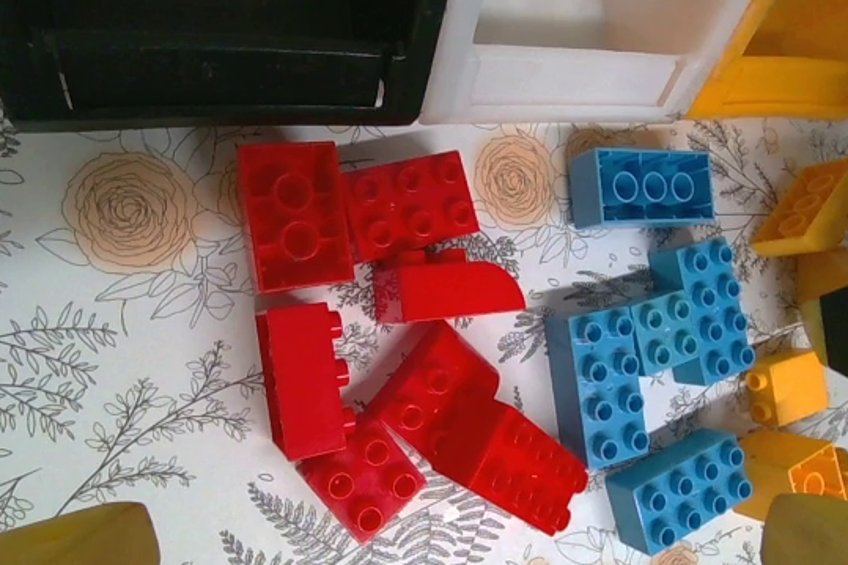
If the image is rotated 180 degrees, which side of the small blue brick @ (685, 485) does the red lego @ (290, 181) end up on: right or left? Right.
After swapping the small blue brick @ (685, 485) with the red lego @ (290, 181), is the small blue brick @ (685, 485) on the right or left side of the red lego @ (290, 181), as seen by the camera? Left.
